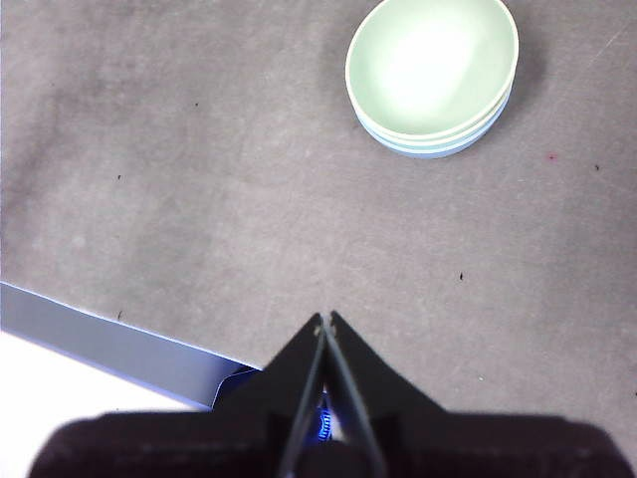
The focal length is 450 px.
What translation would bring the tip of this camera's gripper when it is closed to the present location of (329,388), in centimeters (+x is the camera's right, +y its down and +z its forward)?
(0.1, 1.3, -1.7)

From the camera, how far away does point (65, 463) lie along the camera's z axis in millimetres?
53

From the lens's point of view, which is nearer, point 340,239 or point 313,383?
point 313,383

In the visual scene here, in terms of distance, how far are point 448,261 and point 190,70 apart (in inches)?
14.43

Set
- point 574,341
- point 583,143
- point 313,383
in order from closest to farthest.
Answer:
point 313,383 → point 574,341 → point 583,143

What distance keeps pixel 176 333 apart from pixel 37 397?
19.8cm

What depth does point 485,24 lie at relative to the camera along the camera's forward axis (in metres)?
0.372

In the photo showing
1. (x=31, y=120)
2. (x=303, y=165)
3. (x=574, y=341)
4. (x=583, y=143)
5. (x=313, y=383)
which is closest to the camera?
(x=313, y=383)

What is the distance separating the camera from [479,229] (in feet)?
1.322

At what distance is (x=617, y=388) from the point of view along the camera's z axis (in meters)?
0.348

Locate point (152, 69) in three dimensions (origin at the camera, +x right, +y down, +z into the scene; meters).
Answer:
(-0.208, -0.202, 0.541)

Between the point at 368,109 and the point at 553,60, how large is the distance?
0.184m

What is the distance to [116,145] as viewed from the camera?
1.729 ft

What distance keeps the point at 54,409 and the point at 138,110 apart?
13.80 inches

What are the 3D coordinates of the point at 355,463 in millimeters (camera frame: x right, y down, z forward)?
(5, 40, 79)

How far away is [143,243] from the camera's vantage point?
48.7 centimetres

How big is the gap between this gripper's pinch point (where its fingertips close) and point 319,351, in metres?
0.025

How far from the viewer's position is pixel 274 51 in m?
0.504

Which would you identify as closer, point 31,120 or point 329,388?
point 329,388

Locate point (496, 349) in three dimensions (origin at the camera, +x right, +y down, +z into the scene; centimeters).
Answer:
(14.2, 9.3, 37.7)

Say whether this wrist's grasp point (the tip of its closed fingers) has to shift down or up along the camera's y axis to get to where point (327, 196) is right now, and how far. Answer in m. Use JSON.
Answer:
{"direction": "up", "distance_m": 0.067}

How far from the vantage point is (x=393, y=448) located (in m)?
0.063

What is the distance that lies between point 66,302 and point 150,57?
0.303 meters

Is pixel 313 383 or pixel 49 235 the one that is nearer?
pixel 313 383

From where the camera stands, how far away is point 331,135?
18.19 inches

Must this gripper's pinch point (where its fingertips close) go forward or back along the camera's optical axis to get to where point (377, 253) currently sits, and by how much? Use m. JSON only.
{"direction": "forward", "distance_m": 0.288}

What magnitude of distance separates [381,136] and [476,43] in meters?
0.114
